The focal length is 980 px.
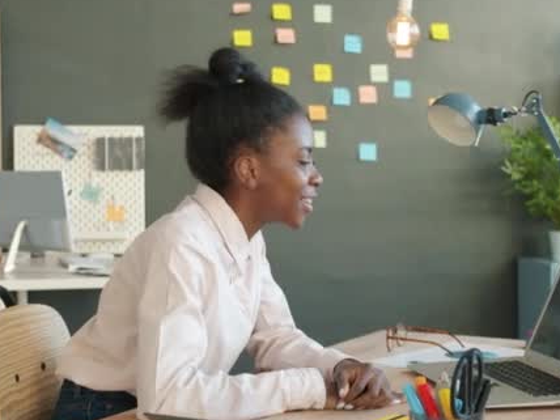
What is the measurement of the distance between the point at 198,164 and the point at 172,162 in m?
2.74

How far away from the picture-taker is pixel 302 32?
4.56 metres

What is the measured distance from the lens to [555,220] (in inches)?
175

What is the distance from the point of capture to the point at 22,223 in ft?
12.7

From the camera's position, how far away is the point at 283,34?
4.53m

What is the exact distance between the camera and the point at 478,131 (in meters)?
2.02

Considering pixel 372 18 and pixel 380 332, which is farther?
pixel 372 18

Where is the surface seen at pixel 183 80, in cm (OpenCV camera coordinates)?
(-18, -24, 180)

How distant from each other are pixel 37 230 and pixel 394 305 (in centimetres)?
173

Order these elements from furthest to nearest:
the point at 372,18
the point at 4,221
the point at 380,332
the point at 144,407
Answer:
1. the point at 372,18
2. the point at 4,221
3. the point at 380,332
4. the point at 144,407

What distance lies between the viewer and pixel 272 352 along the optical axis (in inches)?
73.6

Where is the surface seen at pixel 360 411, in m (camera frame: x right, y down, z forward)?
(0.13, 0.32, 1.55)

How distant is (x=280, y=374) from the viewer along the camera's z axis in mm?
1517

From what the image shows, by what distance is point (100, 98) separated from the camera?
4.46m

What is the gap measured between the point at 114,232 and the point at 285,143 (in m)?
2.81

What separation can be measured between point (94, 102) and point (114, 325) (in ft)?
9.72

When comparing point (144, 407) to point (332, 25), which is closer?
point (144, 407)

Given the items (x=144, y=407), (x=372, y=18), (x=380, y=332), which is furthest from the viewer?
(x=372, y=18)

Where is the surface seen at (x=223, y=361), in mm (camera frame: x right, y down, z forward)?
(-96, 256, 1653)

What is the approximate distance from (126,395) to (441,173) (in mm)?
3196

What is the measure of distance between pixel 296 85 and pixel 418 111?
0.59m

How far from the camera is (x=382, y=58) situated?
460cm
